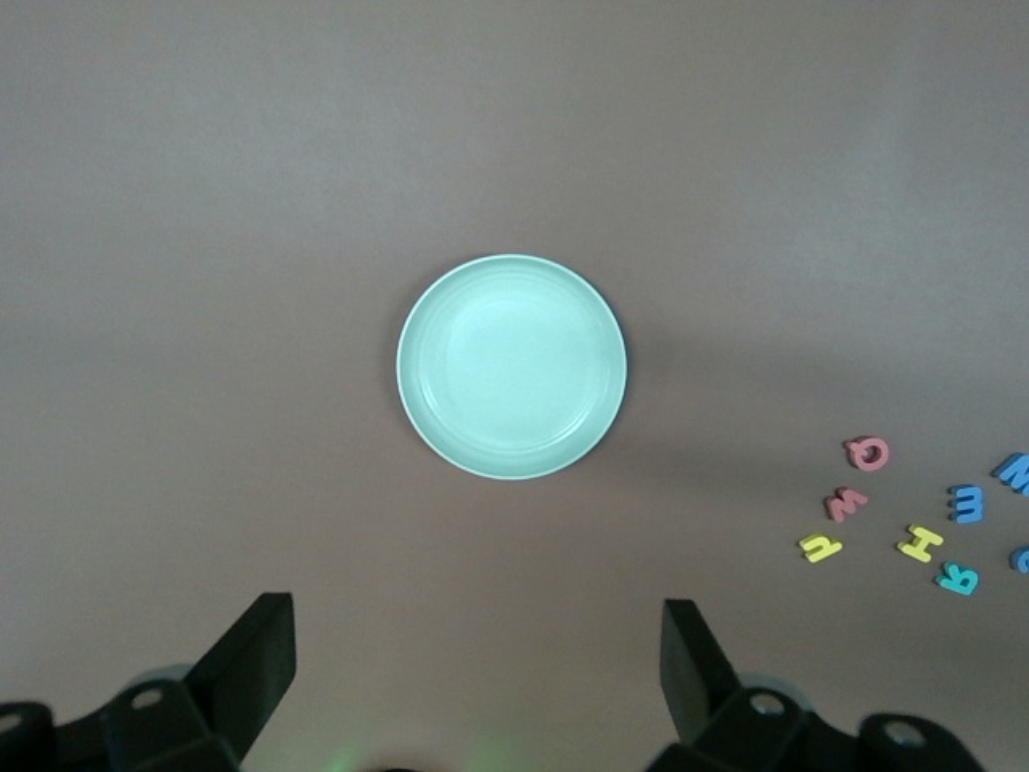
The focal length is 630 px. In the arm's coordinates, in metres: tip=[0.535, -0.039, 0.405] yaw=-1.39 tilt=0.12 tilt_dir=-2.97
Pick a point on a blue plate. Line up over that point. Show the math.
Blue plate: at (512, 369)
Where the gripper would land: (508, 370)
Gap right in the image ~ 0.004 m
Gap up in the image ~ 0.001 m
Image right, in the arm's axes = (cos(yaw), sin(yaw)) = (cos(-1.39), sin(-1.39)) = (0.180, -0.984)
Image up, in the arm's axes = (-sin(yaw), cos(yaw)) = (0.984, 0.180)
Move = gap right * image right + gap up * image up = 0.004 * (0.180, -0.984) + 0.001 * (0.984, 0.180) = (0.002, -0.004) m
Target = tip + move = (0.535, -0.039) + (0.002, -0.004) = (0.537, -0.043) m
Distance to move = sqrt(0.002**2 + (-0.004)**2) = 0.004 m
Already lined up (within 0.02 m)? 0.004 < 0.02, so yes
